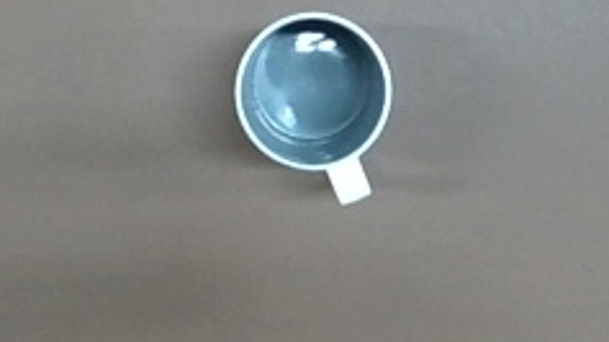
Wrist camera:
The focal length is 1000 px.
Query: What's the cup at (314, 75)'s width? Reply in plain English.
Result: The physical width of the cup at (314, 75) comes out to 9.3 cm.
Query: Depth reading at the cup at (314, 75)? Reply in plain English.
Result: In this image, the depth of the cup at (314, 75) is roughly 61.2 cm.
